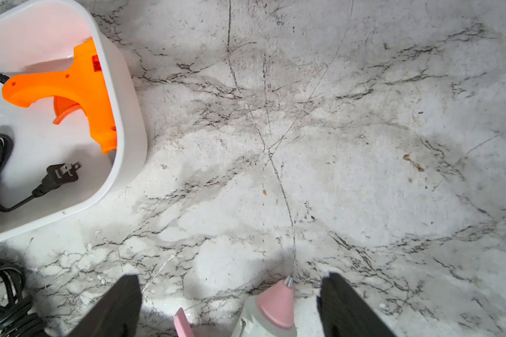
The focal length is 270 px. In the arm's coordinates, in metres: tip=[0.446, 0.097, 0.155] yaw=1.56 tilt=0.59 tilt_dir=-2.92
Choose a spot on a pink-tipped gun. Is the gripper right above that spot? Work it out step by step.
Pink-tipped gun: pixel (270, 322)
Where the gripper would land: (256, 221)
Error right in the image ~ 0.012 m
Error up in the image ~ -0.063 m
Image right, in the arm's axes = (cos(yaw), sin(yaw)) = (cos(1.56), sin(1.56)) = (0.011, 1.000)
Image up, in the arm's axes = (-sin(yaw), cos(yaw)) = (-1.000, 0.011)
Move = error right * image right + error up * image up = 0.012 * (0.011, 1.000) + (-0.063) * (-1.000, 0.011) = (0.063, 0.011) m
Goal = tip + move = (0.446, 0.097) + (0.063, 0.011) = (0.509, 0.108) m
Distance to move = sqrt(0.063**2 + 0.011**2) = 0.064 m
Lined up (within 0.02 m)? 0.064 >= 0.02, so no
